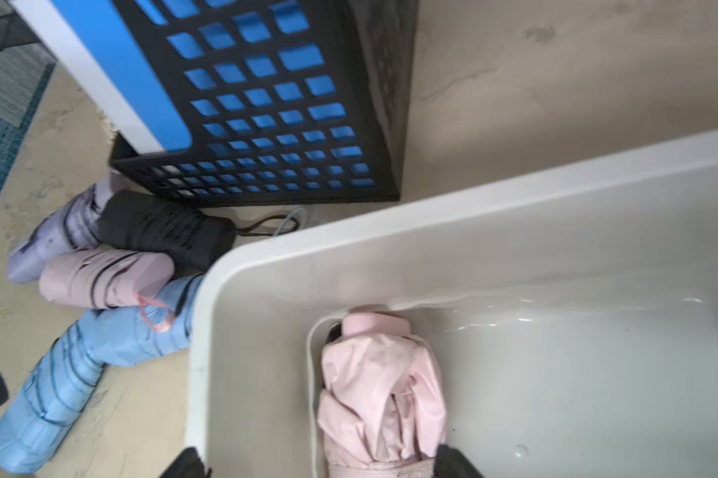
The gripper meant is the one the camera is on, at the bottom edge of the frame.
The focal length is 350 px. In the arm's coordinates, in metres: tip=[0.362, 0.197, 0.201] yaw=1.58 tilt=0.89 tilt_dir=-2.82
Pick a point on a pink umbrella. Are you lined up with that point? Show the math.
Pink umbrella: at (381, 410)
Where the gripper would land if it went straight down: (398, 443)
Gap right in the picture ≈ -0.005 m
Gap up in the picture ≈ 0.017 m
Picture right, in the arm's axes = (cos(yaw), sin(yaw)) = (cos(1.58), sin(1.58)) = (-0.009, 1.000)
Picture up, in the arm's axes = (-sin(yaw), cos(yaw)) = (-1.000, -0.009)
Move = gap right · picture right + gap up · picture up = -0.005 · (-0.009, 1.000) + 0.017 · (-1.000, -0.009) = (-0.017, -0.005) m
Goal = tip + move = (0.362, 0.197) + (-0.017, -0.005) = (0.345, 0.192) m
Length of the move = √((-0.017)² + (-0.005)²) = 0.018 m
Lined up (within 0.02 m)? 0.018 < 0.02, so yes
